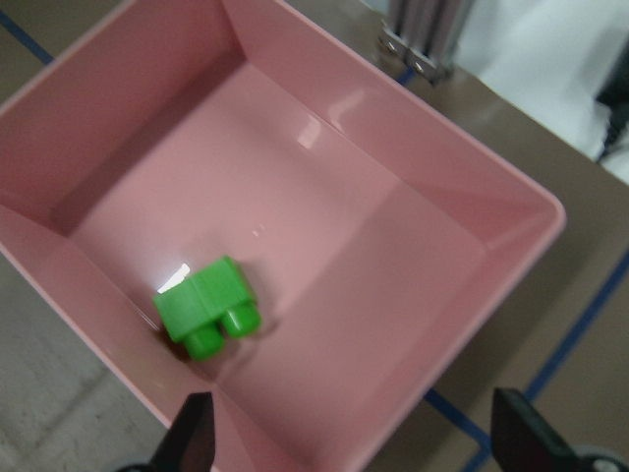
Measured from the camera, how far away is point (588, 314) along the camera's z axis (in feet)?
1.136

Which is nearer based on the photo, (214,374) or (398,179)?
(214,374)

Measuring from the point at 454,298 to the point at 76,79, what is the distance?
1.057 ft

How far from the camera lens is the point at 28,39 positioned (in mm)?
448

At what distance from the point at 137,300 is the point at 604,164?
0.424 metres

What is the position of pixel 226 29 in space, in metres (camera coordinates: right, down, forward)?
(-0.078, -0.180, 0.397)

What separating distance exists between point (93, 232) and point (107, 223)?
13mm

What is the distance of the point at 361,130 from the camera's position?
1.193ft

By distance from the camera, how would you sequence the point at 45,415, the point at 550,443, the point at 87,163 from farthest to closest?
the point at 87,163
the point at 45,415
the point at 550,443

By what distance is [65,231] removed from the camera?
38.5cm

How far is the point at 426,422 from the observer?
13.14 inches

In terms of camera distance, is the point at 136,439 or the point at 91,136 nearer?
the point at 136,439

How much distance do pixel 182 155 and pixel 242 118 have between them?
0.062 m

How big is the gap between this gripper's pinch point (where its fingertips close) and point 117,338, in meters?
0.188

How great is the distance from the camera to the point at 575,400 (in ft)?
1.087

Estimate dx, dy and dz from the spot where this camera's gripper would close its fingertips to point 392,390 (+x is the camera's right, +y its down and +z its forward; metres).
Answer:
(0.038, 0.044, 0.139)

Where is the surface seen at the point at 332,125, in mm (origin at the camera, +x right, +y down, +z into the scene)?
(14, -95, 394)

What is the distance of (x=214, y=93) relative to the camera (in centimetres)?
41.3

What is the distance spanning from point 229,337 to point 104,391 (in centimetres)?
10.5

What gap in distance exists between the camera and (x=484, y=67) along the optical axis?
0.455 meters

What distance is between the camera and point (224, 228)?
0.379 metres

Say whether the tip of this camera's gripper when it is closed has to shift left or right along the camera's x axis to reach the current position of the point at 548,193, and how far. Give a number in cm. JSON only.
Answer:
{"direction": "right", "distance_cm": 12.4}

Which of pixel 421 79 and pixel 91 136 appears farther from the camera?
pixel 421 79

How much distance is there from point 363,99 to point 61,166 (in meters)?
0.243

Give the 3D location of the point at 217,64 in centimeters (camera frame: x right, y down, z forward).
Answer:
(-9.1, -15.8, 42.1)

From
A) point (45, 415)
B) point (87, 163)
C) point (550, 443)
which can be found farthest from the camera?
point (87, 163)

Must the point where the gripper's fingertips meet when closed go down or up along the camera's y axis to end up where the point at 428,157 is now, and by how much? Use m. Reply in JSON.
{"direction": "up", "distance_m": 0.113}
